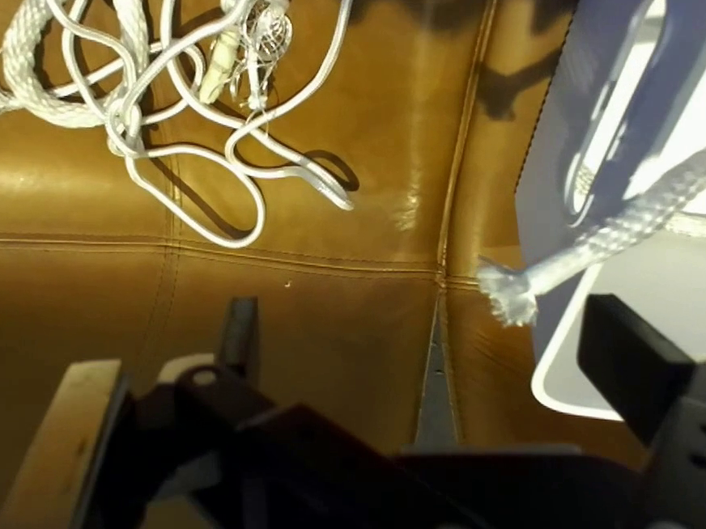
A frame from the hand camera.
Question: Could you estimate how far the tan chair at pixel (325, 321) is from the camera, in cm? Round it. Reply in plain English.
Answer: About 42 cm.

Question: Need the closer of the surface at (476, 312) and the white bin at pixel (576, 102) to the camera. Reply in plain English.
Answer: Pretty sure it's the white bin at pixel (576, 102).

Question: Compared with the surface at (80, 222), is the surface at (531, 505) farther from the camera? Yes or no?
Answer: no

